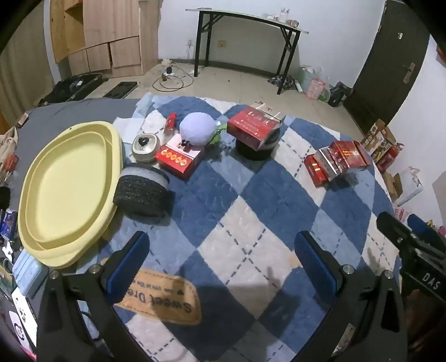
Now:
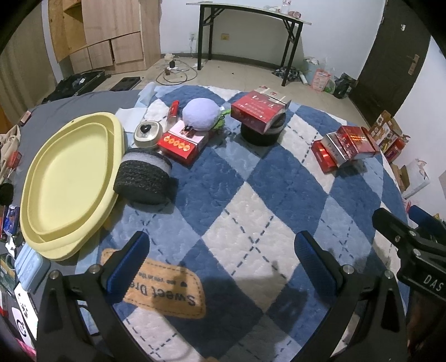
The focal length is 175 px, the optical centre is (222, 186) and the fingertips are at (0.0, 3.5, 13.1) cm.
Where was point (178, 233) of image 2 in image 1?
[175, 245]
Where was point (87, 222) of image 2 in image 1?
[87, 233]
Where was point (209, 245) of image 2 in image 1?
[204, 256]
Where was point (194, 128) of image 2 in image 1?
[190, 143]
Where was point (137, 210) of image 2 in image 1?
[135, 221]
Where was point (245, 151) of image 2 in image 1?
[240, 165]
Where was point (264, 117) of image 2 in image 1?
[259, 134]
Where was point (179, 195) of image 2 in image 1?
[175, 208]
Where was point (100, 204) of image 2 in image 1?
[100, 215]
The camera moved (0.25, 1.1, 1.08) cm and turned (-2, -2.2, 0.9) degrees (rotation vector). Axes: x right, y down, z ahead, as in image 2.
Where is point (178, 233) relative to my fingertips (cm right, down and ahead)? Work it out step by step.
In image 1: (175, 245)
Lens distortion: small
Without the rotation = (175, 245) rotated by (2, 2.2, -0.9) degrees = (183, 238)
Parallax in x = 183 - 178 = 5 px, too small to triangulate
Depth ≈ 20.5 cm
Right of the camera ≈ -5.4 cm
Down from the camera ≈ 5.8 cm
Offset = (right, down, depth) - fingertips = (-5.4, 5.8, 20.5) - (0.0, 3.5, 13.1) = (-5.4, 2.3, 7.4) cm
Between the fingers? no
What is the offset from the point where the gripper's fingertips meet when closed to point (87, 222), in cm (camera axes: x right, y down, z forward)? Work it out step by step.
In image 1: (87, 233)
Lens distortion: too large to triangulate
Depth ≈ 16.3 cm
Right of the camera ≈ -16.4 cm
Down from the camera ≈ 4.5 cm
Offset = (right, down, depth) - fingertips = (-16.4, 4.5, 16.3) - (0.0, 3.5, 13.1) = (-16.4, 1.0, 3.2) cm
Between the fingers? no
